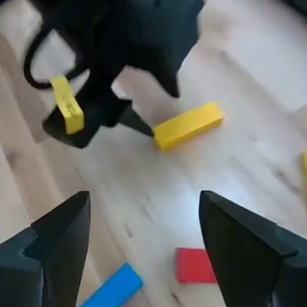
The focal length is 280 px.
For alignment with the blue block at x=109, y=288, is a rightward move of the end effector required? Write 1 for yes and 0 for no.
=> 0
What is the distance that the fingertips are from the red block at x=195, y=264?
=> 17.8 centimeters.
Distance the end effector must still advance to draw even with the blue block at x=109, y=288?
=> 10.8 centimeters.
